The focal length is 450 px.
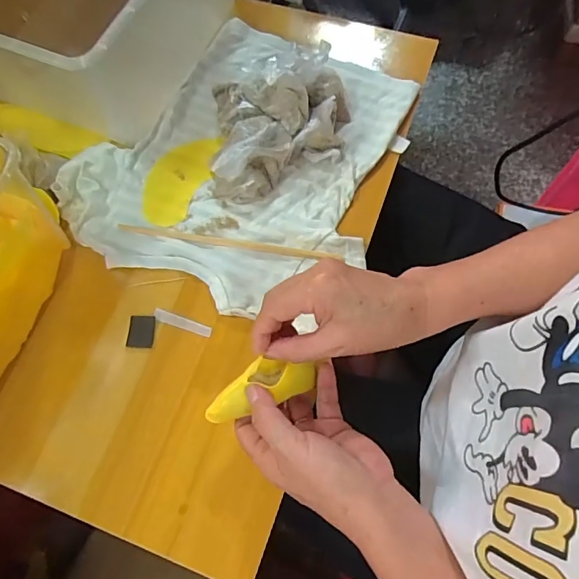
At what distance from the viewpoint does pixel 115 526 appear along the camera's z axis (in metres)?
0.37

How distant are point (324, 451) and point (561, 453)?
13.9 cm

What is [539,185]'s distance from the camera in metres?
1.02

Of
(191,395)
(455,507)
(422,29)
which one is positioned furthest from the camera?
(422,29)

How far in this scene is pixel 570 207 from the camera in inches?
31.36

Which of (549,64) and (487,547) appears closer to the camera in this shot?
(487,547)

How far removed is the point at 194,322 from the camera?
1.408 ft

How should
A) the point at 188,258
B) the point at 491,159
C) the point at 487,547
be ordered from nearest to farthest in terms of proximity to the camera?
the point at 487,547 < the point at 188,258 < the point at 491,159

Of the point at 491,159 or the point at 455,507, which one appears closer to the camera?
the point at 455,507

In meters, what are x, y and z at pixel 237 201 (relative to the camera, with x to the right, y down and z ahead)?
(-0.054, -0.090, 0.465)

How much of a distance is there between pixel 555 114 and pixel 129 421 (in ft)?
3.87

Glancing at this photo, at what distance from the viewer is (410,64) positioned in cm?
55.0

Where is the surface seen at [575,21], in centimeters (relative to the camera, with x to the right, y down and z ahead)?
(66.3, -62.0, 104.3)

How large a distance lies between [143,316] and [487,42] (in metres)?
1.22

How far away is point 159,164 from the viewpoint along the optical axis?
1.603 feet

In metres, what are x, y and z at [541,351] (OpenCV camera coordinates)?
(0.148, 0.037, 0.266)

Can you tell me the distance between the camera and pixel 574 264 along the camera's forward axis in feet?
1.03

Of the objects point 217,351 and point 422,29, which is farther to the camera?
point 422,29

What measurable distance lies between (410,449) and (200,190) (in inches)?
13.15

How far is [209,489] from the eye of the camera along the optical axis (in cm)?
38.1

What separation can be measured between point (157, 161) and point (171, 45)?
0.485 feet

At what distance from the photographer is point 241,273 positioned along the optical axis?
434 millimetres

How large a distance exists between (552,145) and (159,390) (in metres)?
1.05
